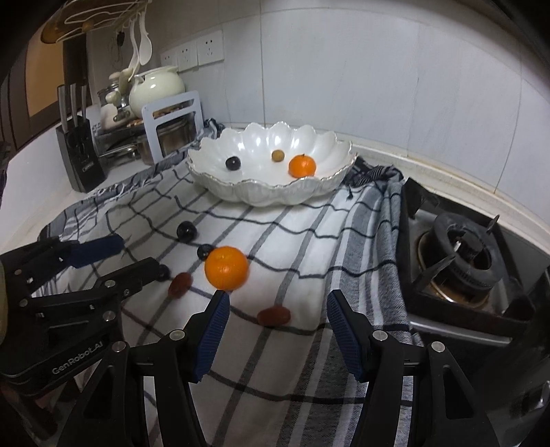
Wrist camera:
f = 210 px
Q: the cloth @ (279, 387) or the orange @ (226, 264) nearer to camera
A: cloth
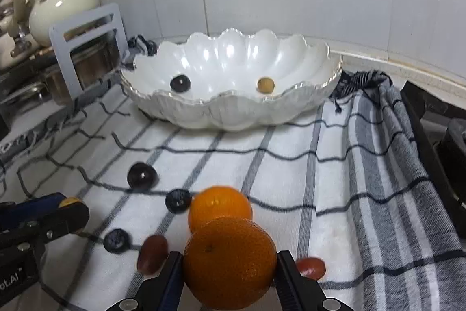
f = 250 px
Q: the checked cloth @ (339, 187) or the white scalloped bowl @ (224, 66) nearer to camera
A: checked cloth
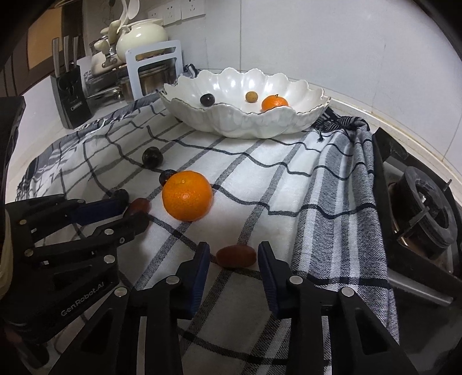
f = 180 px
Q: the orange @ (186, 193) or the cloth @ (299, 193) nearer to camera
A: orange
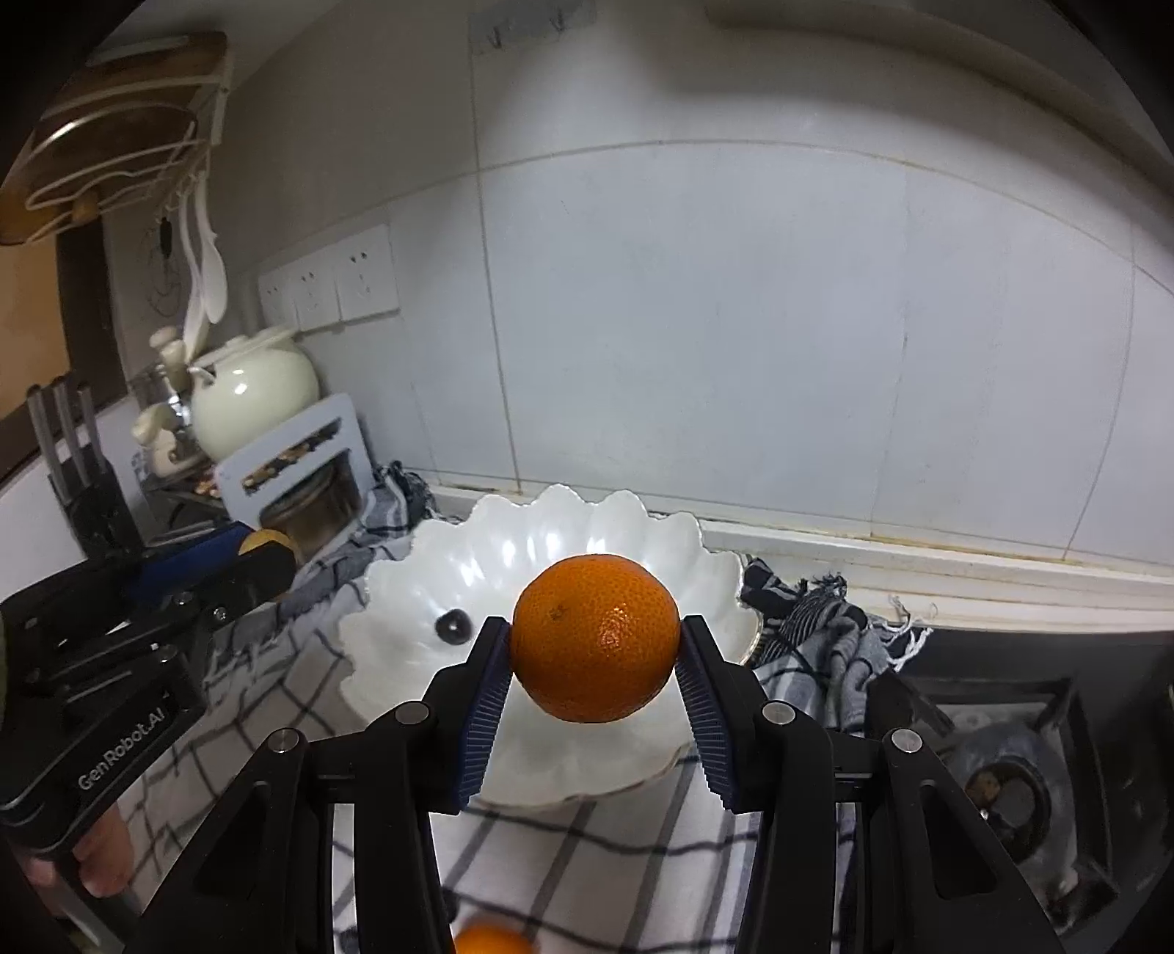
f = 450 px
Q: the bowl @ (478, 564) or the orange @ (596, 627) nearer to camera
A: orange
